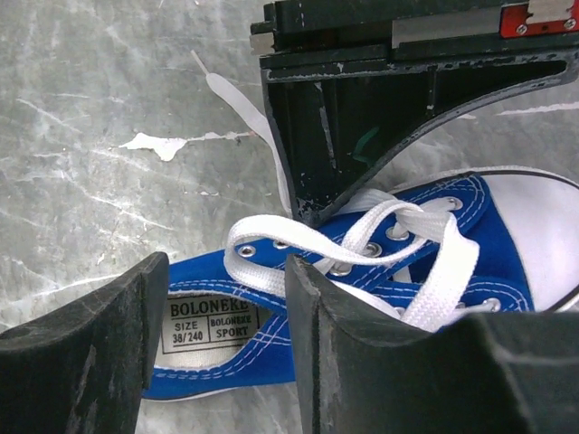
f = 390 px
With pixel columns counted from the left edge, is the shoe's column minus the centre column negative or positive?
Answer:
positive
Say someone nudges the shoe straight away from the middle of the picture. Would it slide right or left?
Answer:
right
